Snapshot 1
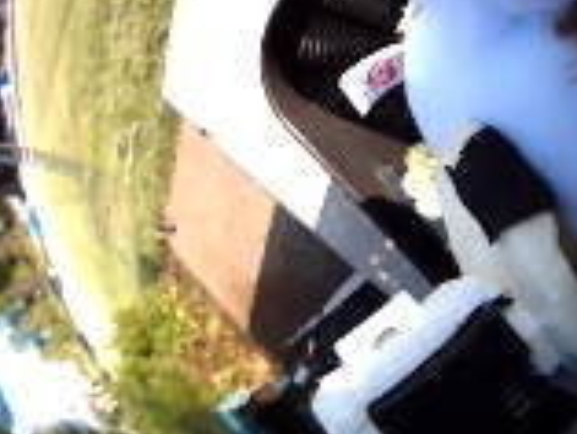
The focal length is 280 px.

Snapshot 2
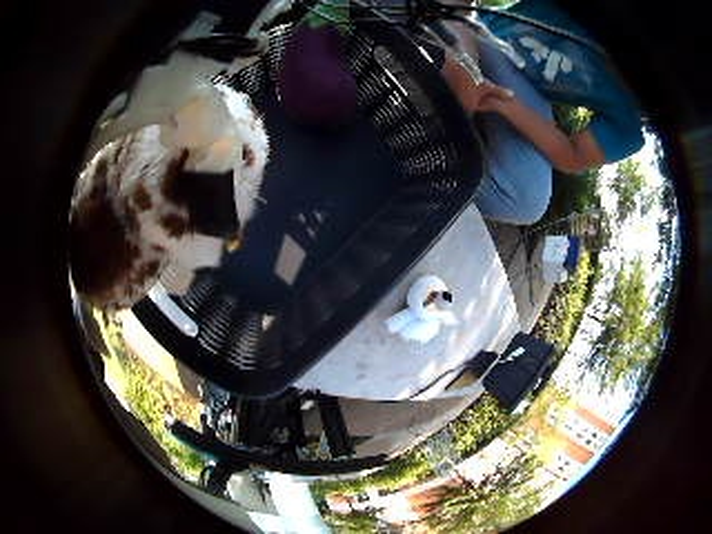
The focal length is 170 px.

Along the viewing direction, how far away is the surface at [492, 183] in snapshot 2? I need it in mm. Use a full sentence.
Judging by eye, the surface at [492, 183] in snapshot 2 is 384 millimeters from the camera.
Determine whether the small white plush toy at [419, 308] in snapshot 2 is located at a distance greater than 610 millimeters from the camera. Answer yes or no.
no
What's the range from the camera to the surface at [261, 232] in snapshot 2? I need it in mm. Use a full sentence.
The depth of the surface at [261, 232] in snapshot 2 is 197 millimeters.
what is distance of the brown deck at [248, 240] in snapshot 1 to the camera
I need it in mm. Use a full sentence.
The brown deck at [248, 240] in snapshot 1 is at a depth of 1402 millimeters.
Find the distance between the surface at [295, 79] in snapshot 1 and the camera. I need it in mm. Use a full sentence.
The surface at [295, 79] in snapshot 1 has a depth from the camera of 164 millimeters.
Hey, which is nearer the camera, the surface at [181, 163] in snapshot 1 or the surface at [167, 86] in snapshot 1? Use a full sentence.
Looking at the surface at [181, 163] in snapshot 1 and the surface at [167, 86] in snapshot 1, what sits nearer the lens is the surface at [167, 86] in snapshot 1.
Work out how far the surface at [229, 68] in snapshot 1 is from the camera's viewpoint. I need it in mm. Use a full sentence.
The distance from the camera to the surface at [229, 68] in snapshot 1 is 332 millimeters.
